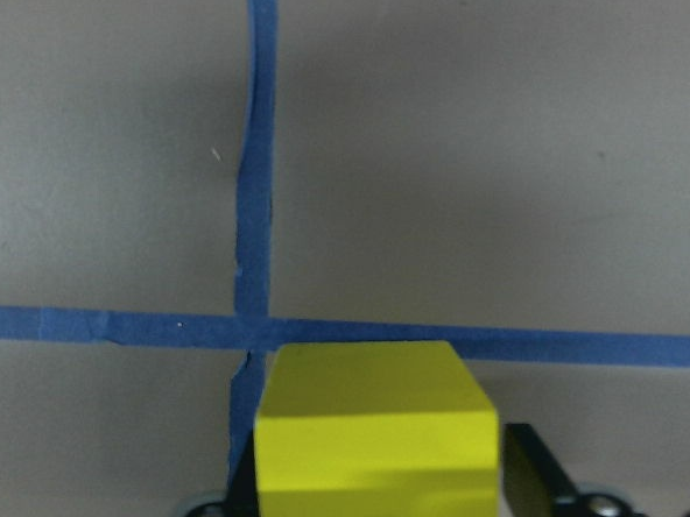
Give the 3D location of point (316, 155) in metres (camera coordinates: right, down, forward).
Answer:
(-0.008, -0.030, 0.156)

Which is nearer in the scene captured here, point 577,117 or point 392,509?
point 392,509

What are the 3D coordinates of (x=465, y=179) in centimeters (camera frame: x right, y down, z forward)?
(3.6, -2.3, 15.8)

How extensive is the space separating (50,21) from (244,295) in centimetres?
9.4

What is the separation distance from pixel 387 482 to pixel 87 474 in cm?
10.1

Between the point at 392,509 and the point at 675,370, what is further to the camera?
the point at 675,370

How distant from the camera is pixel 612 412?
0.17 metres

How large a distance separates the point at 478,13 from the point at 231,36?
7.0 centimetres

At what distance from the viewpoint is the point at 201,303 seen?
6.43 inches

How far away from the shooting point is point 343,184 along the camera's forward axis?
158mm

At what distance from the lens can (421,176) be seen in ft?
0.52

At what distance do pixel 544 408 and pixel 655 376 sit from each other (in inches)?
1.44

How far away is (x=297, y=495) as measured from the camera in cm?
12.2

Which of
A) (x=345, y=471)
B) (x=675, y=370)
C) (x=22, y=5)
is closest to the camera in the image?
(x=345, y=471)

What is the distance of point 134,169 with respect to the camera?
155 millimetres

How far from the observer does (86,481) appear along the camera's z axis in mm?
167

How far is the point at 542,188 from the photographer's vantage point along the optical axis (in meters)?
0.16

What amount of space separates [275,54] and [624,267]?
12.1cm

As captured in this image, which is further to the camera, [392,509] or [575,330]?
[575,330]

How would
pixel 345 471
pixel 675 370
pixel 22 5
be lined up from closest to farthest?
1. pixel 345 471
2. pixel 22 5
3. pixel 675 370

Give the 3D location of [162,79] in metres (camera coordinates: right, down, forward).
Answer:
(-0.051, -0.051, 0.152)

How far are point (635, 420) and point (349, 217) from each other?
11.1 cm

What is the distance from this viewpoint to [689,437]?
0.17 metres
